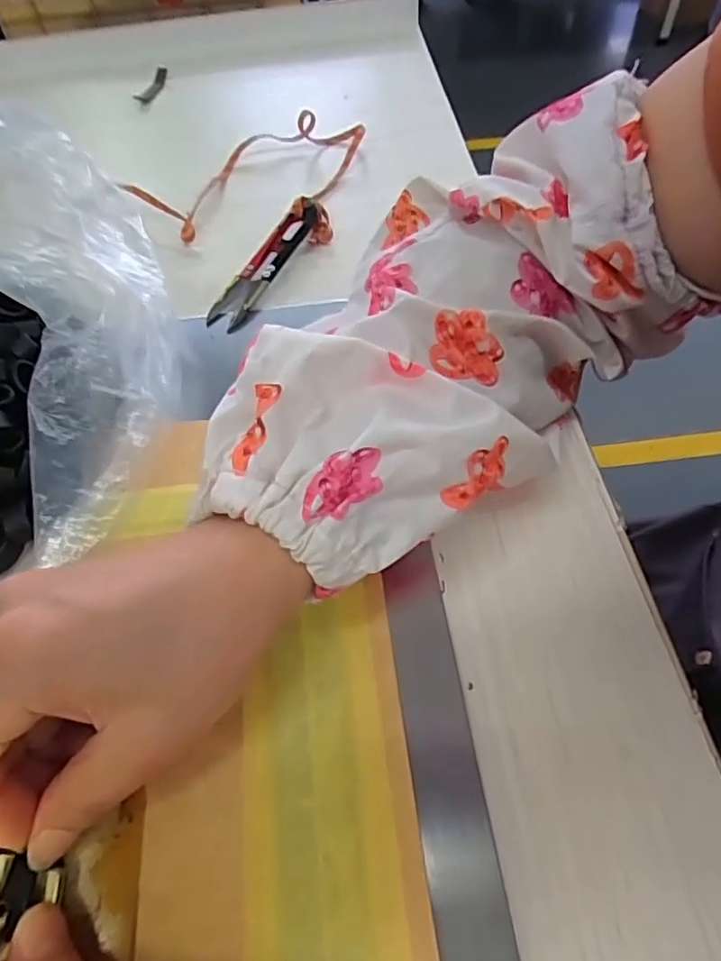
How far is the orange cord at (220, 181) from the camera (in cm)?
39.0
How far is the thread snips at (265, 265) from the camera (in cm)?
34.1
